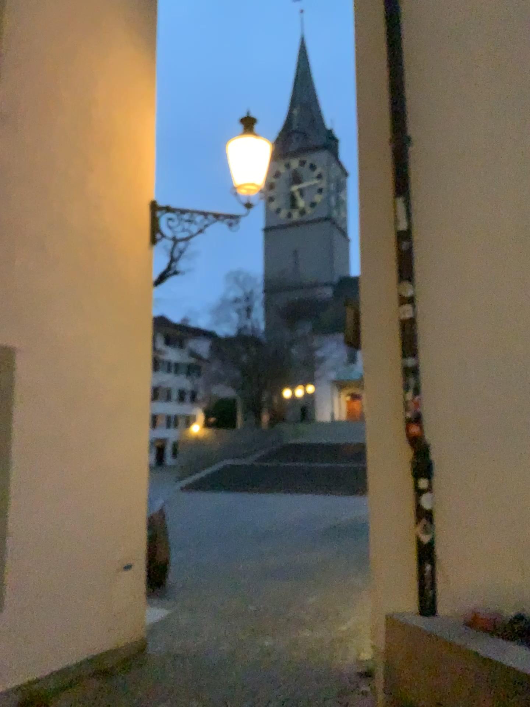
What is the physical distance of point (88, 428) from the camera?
184 inches

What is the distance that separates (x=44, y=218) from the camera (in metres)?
4.32

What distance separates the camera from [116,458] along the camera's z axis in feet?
16.4

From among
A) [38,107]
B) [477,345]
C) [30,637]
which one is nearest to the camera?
[477,345]

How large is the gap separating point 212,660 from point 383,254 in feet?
10.8

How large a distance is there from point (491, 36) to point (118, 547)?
4621 millimetres

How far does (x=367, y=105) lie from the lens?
157 inches

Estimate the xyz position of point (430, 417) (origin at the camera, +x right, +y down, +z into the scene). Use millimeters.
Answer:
(1017, 434, 3641)

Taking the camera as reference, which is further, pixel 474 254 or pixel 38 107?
pixel 38 107

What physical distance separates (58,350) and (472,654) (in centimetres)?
327

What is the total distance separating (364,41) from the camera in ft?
13.3

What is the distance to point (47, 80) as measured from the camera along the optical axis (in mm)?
4469

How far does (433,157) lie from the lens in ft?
12.5

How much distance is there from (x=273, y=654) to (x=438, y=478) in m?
2.10

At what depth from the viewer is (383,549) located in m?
3.57

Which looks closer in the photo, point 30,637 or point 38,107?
point 30,637

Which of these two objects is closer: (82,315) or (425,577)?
(425,577)

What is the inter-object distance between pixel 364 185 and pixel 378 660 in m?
2.92

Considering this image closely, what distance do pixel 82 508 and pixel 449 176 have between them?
11.6 ft

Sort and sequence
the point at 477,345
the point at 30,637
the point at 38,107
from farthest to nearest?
the point at 38,107, the point at 30,637, the point at 477,345

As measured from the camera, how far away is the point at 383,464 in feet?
11.9

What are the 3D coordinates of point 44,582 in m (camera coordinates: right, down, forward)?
(-1.53, 1.64, 4.14)

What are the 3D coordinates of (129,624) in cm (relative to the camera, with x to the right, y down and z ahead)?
(-110, 228, 490)
